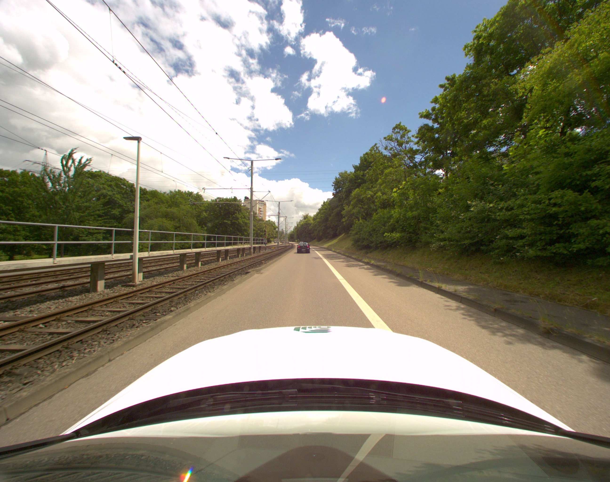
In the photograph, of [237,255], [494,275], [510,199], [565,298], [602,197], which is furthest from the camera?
[237,255]

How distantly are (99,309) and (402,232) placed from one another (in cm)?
1492

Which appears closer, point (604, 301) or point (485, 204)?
point (604, 301)

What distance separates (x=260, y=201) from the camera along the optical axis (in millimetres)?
25690

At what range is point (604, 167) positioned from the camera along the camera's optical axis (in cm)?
454

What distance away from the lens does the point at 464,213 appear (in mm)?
8130

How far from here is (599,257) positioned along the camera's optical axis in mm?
4937

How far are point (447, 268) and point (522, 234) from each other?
2722 millimetres

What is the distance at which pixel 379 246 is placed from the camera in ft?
63.8

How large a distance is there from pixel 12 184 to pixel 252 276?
53299mm

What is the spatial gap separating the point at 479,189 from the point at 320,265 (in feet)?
28.8

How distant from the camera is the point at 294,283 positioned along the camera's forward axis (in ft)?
27.5

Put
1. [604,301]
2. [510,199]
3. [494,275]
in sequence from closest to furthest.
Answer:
[604,301] → [494,275] → [510,199]

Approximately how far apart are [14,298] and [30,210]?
160 ft

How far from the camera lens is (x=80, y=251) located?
4167 cm

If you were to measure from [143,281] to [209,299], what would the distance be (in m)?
5.09

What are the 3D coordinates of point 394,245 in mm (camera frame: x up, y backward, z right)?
(-418, -16609, 6209)

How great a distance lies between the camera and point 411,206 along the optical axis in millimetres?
13177

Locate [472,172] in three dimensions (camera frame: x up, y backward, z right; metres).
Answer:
(2.61, -8.99, 6.45)

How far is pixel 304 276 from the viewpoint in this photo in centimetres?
1007

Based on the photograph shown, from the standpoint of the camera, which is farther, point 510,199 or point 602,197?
point 510,199

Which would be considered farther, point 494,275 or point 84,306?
point 494,275

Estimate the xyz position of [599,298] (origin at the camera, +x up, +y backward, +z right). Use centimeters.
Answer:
(-108, -426, 543)
